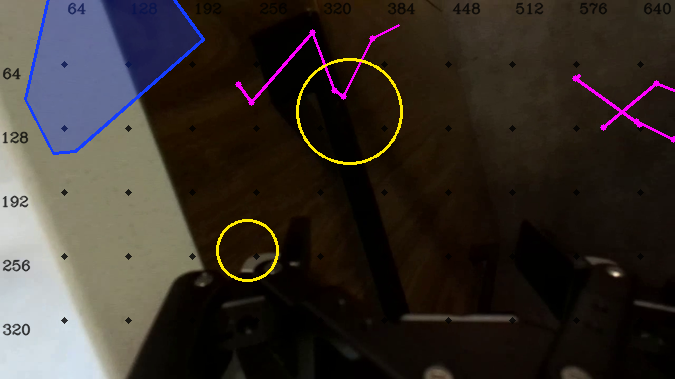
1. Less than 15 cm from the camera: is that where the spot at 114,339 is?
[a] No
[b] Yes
b
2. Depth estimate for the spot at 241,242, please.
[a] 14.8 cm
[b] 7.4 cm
a
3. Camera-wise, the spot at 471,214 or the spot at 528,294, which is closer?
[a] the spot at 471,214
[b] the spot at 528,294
a
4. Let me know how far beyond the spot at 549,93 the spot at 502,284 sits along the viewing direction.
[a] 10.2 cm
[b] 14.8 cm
b
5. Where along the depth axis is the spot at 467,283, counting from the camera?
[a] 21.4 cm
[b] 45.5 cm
b
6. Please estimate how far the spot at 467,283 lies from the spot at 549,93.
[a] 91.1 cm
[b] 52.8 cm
b
